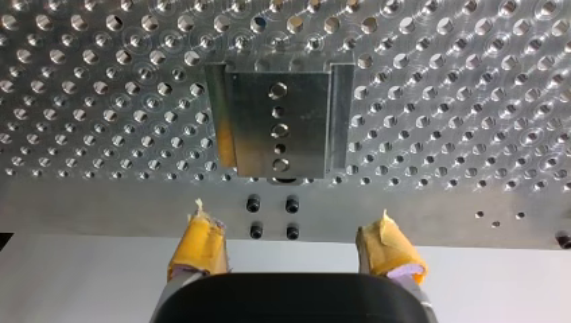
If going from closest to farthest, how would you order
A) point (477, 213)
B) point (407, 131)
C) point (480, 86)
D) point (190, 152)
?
point (480, 86)
point (407, 131)
point (190, 152)
point (477, 213)

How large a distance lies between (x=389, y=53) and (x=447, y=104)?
52mm

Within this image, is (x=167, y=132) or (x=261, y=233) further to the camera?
(x=261, y=233)

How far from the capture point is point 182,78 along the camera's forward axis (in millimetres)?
248

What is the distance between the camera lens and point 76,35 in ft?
0.770

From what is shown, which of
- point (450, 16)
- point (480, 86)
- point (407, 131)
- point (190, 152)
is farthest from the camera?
point (190, 152)

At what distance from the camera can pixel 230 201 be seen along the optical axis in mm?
313

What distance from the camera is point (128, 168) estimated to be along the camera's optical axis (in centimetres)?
29.7

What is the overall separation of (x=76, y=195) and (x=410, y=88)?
0.850 ft

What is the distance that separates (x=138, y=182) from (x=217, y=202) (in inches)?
2.40

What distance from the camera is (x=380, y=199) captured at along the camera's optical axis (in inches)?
11.98

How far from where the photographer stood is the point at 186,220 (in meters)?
0.330

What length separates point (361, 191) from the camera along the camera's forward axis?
0.985 ft

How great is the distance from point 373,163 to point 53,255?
0.355m

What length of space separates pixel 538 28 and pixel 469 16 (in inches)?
1.52

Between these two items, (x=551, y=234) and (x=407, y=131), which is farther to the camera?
(x=551, y=234)

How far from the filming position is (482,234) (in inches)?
12.73

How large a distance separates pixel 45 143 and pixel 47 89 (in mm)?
46

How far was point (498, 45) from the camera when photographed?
22.5 cm

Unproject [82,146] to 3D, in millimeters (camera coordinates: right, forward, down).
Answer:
(-143, 285, -19)

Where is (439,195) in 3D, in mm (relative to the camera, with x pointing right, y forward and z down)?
(112, 299, 17)

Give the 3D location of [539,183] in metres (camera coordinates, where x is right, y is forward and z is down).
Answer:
(0.178, 0.288, 0.008)

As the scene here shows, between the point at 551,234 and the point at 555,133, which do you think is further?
the point at 551,234
